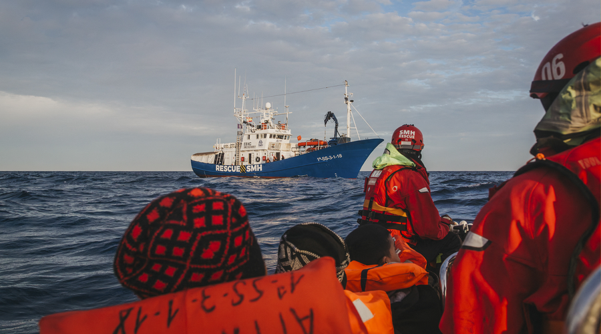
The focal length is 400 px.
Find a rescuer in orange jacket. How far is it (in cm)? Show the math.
Pixel: (407, 198)
Edge pixels: (386, 144), (433, 263)
Apparent span = √((433 − 386)² + (263 − 144)²) = 128 px
Real span ≈ 86.8 cm
Distance = focal length × real span / apparent span = 400 × 86.8 / 128 = 271.2 cm
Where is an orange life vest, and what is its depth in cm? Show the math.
Pixel: (384, 276)
Edge pixels: (346, 277), (427, 275)
Apparent span = √((427 − 346)² + (277 − 275)²) = 81 px
Real span ≈ 35.5 cm
Distance = focal length × real span / apparent span = 400 × 35.5 / 81 = 175.3 cm
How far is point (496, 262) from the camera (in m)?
1.182
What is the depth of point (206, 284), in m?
1.096
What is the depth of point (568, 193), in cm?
108.9
